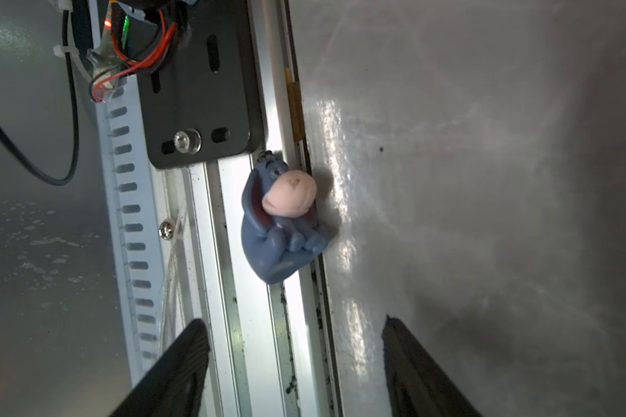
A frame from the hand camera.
To center the grey-blue toy on the tool axis, the gripper moves 0.5 centimeters to the left and 2.0 centimeters up.
The photo places the grey-blue toy at a depth of 10.4 centimeters.
